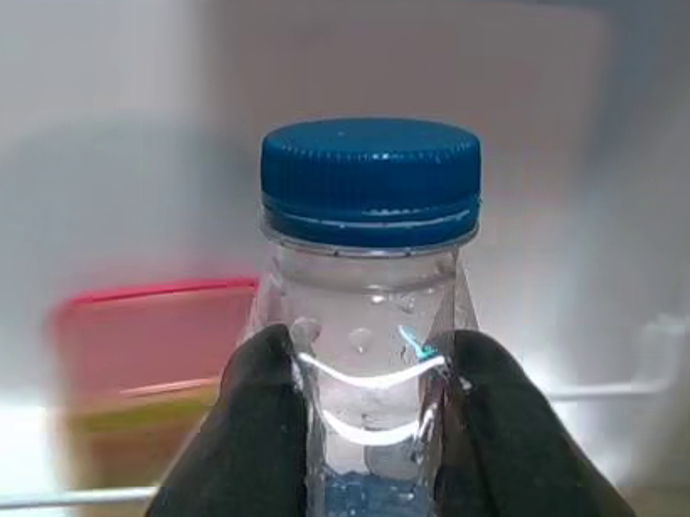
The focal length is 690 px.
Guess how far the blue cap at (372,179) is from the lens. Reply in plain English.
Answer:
The picture puts the blue cap at (372,179) at a depth of 7.7 centimeters.
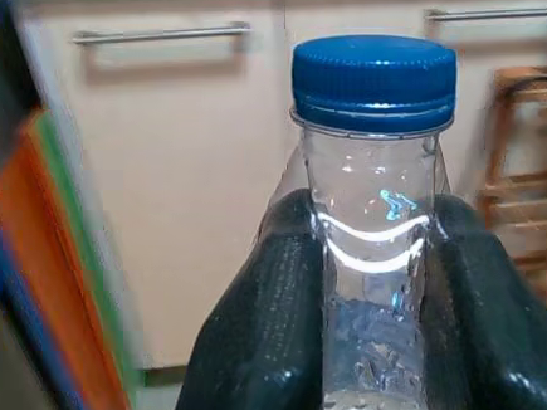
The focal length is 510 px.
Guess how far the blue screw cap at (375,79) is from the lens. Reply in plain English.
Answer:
The picture puts the blue screw cap at (375,79) at a depth of 7.3 centimeters.
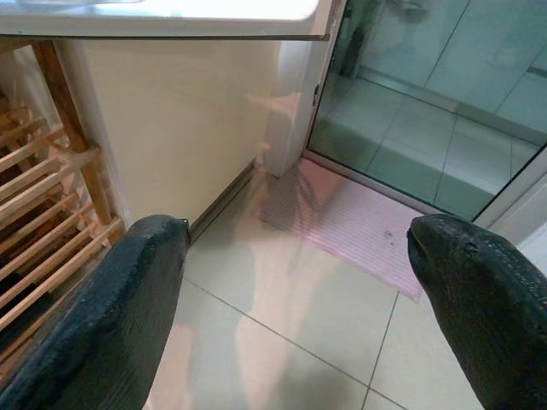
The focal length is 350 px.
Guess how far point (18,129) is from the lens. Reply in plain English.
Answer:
The picture puts point (18,129) at a depth of 48.1 centimeters.
